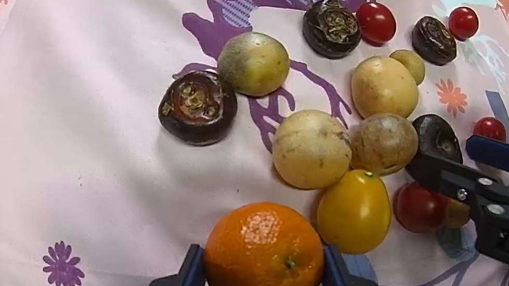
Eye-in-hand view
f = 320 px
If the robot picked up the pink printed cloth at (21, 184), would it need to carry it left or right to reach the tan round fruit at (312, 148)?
Right.
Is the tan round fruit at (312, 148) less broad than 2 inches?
Yep.
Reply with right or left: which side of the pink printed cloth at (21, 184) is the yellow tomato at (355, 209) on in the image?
Right.
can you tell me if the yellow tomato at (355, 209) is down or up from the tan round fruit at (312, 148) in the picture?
Down.
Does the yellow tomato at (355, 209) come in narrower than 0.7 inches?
Nope.
